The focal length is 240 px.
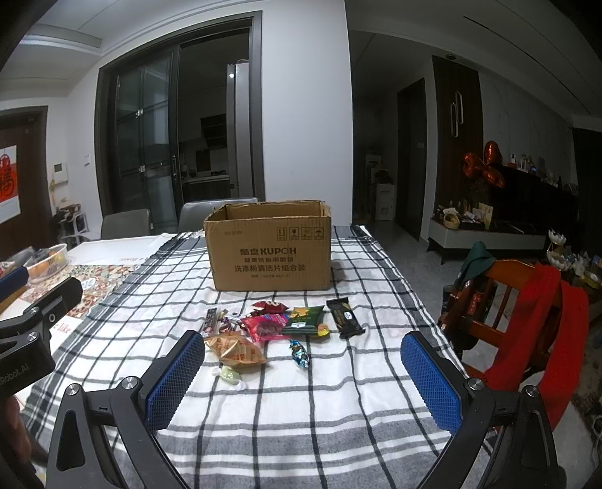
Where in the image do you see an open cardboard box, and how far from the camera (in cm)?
(269, 248), 43.0 cm

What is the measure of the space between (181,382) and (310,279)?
0.387m

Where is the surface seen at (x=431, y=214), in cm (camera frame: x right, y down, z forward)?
(149.0, -36.4, 243.5)

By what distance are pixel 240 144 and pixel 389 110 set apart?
277.3 cm

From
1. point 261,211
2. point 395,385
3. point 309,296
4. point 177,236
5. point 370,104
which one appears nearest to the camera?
point 395,385

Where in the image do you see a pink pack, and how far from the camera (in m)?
[266,327], 0.334 m

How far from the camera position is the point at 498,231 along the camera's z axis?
2.007m

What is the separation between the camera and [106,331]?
32.4 cm

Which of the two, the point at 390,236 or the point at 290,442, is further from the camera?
the point at 390,236

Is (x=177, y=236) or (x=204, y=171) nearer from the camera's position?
(x=177, y=236)

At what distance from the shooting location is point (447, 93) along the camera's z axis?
1.841 metres

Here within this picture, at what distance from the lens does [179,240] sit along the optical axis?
814 mm

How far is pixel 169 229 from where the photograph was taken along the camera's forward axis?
1826 millimetres

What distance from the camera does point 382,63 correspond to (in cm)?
251.8

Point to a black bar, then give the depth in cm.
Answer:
(345, 318), 37.0 cm

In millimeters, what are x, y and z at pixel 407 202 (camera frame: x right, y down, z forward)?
(1512, -614, 3152)

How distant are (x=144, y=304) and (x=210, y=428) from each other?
0.337 m

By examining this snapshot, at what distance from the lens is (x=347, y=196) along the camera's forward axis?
63.27 inches

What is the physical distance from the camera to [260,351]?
297 mm

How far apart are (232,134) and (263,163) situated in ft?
1.531

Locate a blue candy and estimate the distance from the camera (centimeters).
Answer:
[299, 353], 28.6 centimeters

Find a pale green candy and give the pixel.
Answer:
[230,378]

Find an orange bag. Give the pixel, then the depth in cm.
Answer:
(237,351), 27.2 cm
